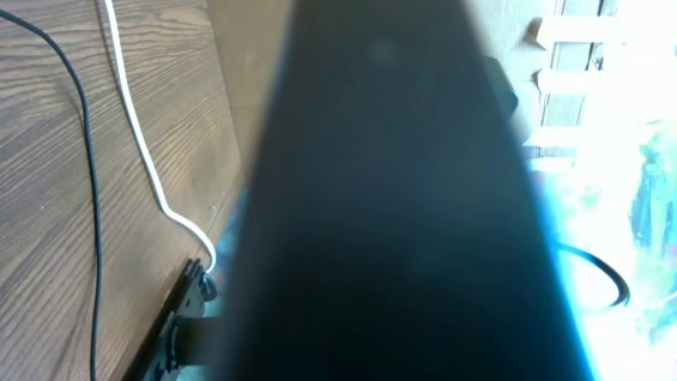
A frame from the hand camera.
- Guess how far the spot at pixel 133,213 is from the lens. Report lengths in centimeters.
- 49.1cm
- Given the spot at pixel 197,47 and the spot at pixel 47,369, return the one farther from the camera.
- The spot at pixel 197,47
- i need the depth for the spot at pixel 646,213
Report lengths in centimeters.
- 109.7cm
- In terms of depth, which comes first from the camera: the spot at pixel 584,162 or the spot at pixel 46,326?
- The spot at pixel 46,326
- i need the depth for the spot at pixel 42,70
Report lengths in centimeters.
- 36.1cm
